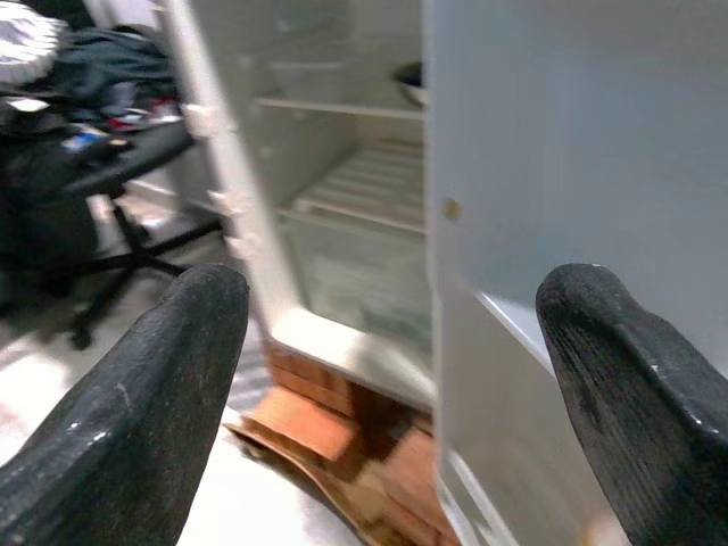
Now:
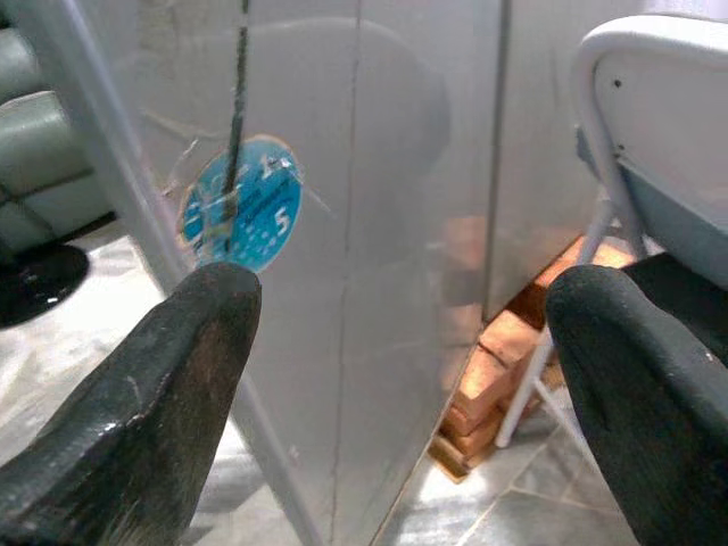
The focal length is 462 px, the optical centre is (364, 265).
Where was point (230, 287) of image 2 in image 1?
on the gripper
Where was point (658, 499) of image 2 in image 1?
on the gripper
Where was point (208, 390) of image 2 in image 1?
on the gripper
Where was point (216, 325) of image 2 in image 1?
on the gripper
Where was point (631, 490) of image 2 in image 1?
on the gripper
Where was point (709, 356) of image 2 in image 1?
on the gripper
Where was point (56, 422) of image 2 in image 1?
on the gripper
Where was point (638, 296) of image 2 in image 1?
on the gripper
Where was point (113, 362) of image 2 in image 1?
on the gripper
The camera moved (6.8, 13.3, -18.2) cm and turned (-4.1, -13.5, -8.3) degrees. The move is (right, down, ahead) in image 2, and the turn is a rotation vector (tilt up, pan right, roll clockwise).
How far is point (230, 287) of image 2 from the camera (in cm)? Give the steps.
Match in image 1: it moves with the camera, so can't triangulate
Depth: about 8.8 cm
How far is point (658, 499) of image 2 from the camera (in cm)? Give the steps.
Match in image 1: it moves with the camera, so can't triangulate
Depth: about 6.8 cm
